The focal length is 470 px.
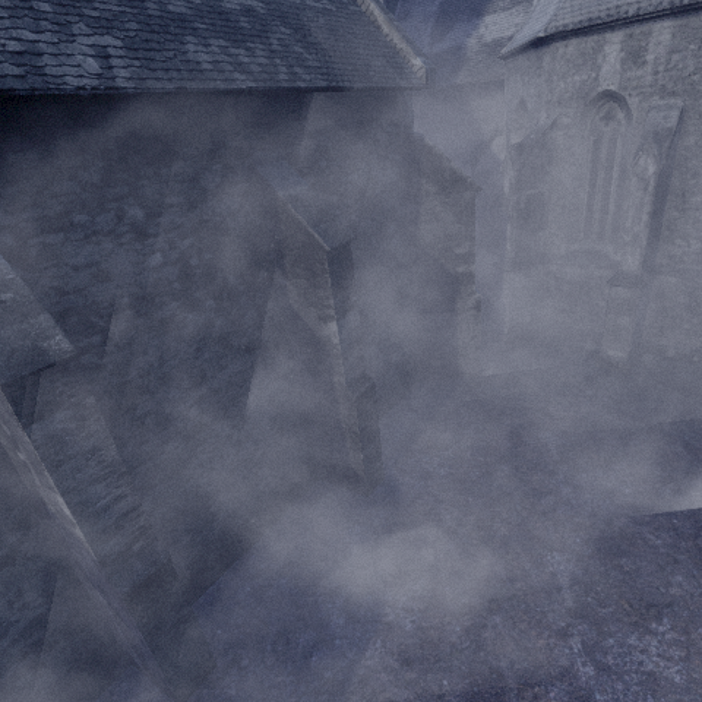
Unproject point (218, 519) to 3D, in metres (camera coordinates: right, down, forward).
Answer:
(-2.11, 2.73, 7.48)

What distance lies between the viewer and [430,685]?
5659 millimetres

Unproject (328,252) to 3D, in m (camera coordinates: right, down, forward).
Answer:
(-0.32, -1.45, 7.07)

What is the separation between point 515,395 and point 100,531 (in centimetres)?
944

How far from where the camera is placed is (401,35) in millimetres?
9591

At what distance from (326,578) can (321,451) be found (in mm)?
2465

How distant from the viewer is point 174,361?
647 cm

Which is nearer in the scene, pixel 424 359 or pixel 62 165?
pixel 62 165

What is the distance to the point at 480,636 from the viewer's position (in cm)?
612

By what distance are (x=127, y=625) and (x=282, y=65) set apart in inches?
299

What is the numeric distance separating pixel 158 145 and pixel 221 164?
0.93 m

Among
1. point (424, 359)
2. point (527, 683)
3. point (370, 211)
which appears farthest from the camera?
point (424, 359)

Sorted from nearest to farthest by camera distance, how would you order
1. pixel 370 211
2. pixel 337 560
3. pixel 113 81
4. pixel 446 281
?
pixel 113 81, pixel 337 560, pixel 370 211, pixel 446 281

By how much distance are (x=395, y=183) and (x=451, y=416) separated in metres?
5.40

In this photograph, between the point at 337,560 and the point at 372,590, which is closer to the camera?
the point at 372,590

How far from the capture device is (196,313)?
665 centimetres

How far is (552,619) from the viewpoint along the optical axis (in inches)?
244

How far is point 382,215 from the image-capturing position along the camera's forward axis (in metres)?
10.1

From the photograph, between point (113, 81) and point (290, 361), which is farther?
point (290, 361)

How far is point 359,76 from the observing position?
815 cm

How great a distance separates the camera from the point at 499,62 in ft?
54.6

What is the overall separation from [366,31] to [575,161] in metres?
6.25

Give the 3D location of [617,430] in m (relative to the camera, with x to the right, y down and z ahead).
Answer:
(5.72, 1.71, 9.66)
